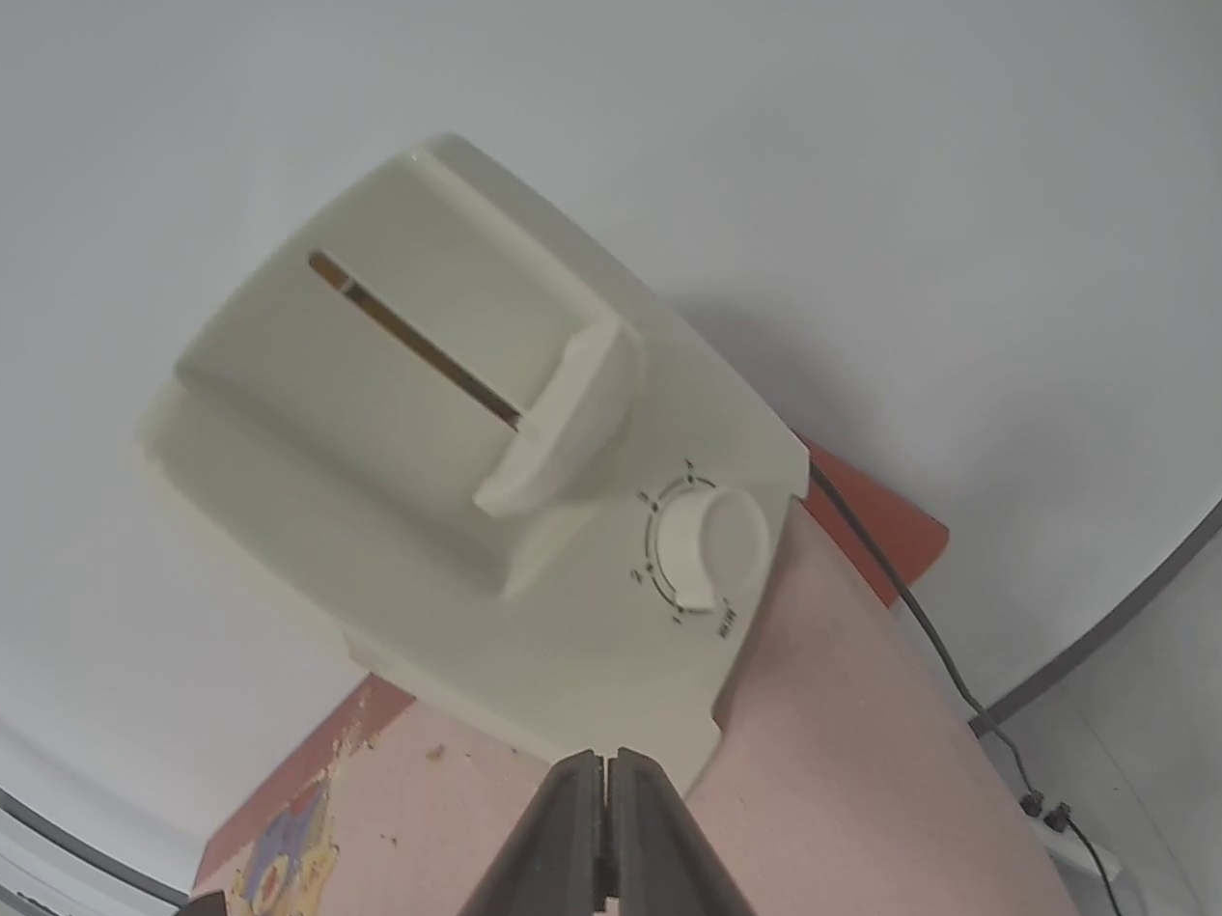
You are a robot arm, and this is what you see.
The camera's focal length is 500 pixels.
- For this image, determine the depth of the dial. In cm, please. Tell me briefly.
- 11.9 centimetres or so.
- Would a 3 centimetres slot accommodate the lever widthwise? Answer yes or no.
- Yes
